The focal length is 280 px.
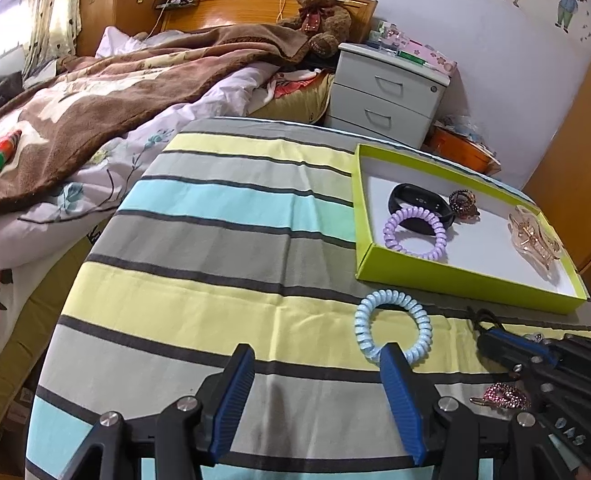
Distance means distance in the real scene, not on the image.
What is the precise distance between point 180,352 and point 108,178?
35.5 centimetres

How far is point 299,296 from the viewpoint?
170 millimetres

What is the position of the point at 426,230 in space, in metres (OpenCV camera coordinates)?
(0.113, -0.010, 0.224)

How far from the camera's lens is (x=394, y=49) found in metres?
0.89

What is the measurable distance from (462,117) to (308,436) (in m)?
1.42

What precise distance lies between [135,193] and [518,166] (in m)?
1.58

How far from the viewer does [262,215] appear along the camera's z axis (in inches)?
8.57

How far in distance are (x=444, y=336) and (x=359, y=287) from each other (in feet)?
0.23

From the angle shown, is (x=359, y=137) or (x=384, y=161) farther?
(x=359, y=137)

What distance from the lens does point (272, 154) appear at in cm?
28.6

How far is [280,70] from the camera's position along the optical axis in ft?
2.82

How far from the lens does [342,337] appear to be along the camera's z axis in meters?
0.15

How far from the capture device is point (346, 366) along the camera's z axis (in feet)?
0.47

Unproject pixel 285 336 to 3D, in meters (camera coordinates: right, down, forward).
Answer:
(-0.006, 0.054, 0.150)

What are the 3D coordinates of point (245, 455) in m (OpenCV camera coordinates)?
(-0.026, 0.101, 0.102)

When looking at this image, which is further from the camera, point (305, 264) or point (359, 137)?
point (359, 137)

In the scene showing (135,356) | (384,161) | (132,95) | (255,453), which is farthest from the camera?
(132,95)

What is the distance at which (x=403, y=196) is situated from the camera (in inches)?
10.05

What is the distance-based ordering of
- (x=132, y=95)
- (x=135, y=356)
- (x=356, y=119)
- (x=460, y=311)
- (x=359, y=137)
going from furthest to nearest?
(x=356, y=119) → (x=132, y=95) → (x=359, y=137) → (x=460, y=311) → (x=135, y=356)

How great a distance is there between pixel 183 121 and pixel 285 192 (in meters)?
0.35

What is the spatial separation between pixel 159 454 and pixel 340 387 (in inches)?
4.21

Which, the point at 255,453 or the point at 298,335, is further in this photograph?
the point at 298,335

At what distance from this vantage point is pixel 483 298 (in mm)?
185
